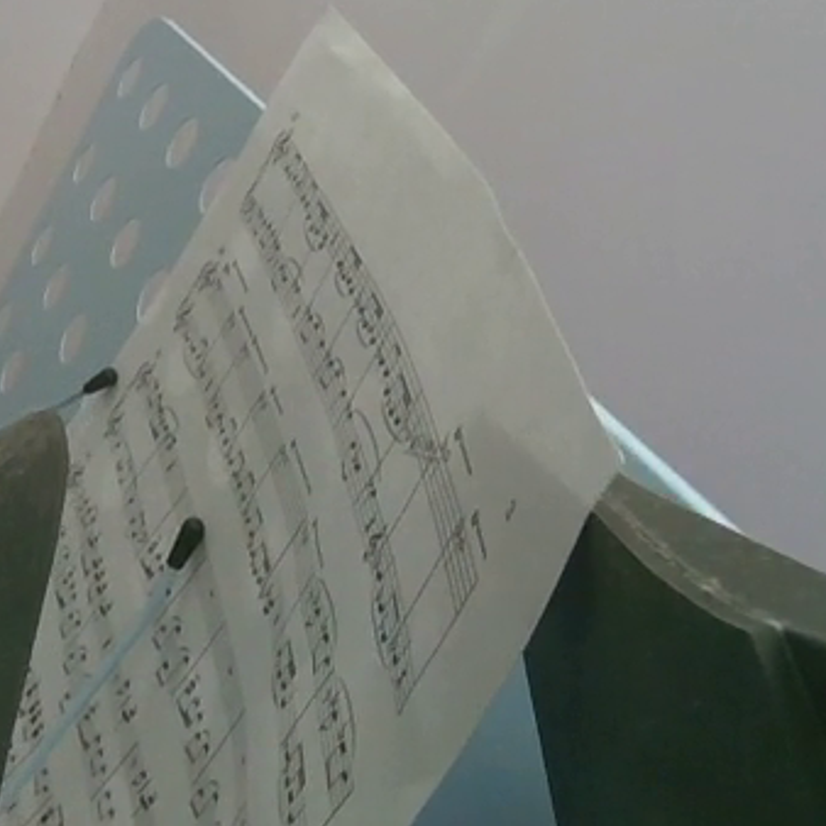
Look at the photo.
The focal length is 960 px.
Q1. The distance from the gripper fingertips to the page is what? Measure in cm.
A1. 6

